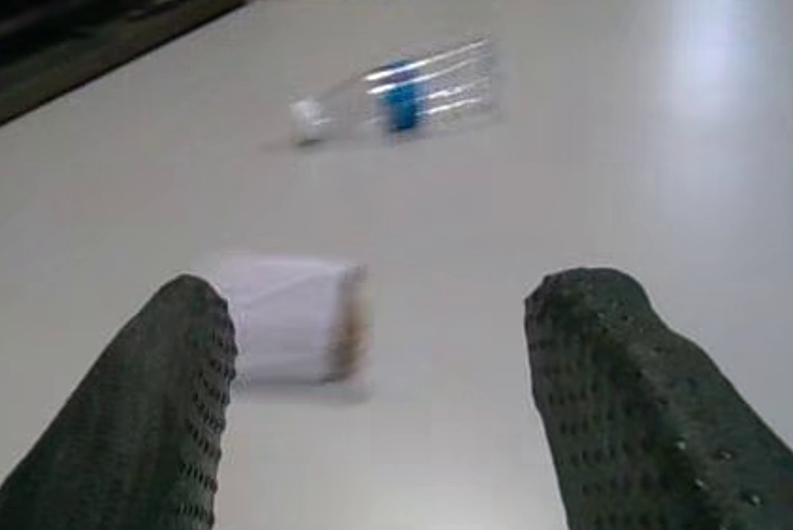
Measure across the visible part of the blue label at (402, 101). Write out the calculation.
Real span: about 4.7 cm
Edge pixels: (402, 63), (402, 131)
Span in pixels = 131 - 63 = 68 px
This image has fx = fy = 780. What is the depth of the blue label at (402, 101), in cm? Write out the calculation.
Depth = focal length * real span / span in pixels = 780 * 4.7 / 68 = 53.9 cm
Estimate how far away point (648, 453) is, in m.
0.068
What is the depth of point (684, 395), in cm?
6.9
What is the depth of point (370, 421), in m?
0.300
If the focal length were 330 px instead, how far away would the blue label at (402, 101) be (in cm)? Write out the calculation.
Depth = focal length * real span / span in pixels = 330 * 4.7 / 68 = 22.8 cm
